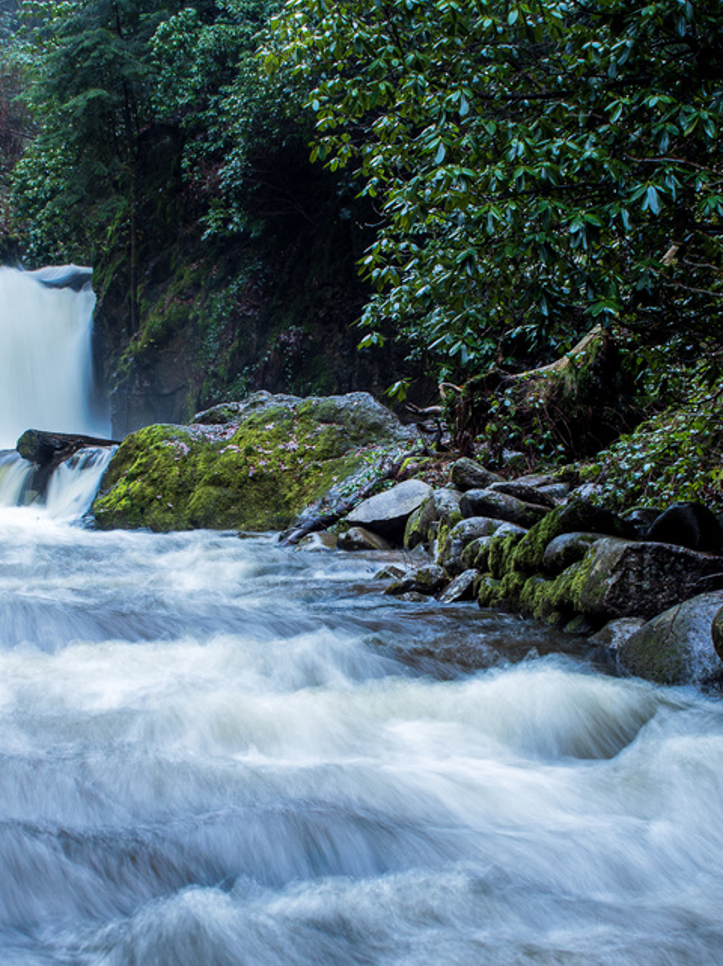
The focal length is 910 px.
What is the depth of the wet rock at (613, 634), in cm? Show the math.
Opposite edges: (588, 641), (646, 622)
Physical span ≈ 36.5 cm
Span in pixels = √((646 − 588)² + (641 − 622)²) = 61 px
Depth = focal length × physical span ÷ span in pixels = 910 × 36.5 ÷ 61 = 544.5 cm
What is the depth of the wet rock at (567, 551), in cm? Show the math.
Opposite edges: (543, 568), (597, 535)
Physical span ≈ 42.8 cm
Span in pixels = √((597 − 543)² + (568 − 535)²) = 63 px
Depth = focal length × physical span ÷ span in pixels = 910 × 42.8 ÷ 63 = 618.2 cm
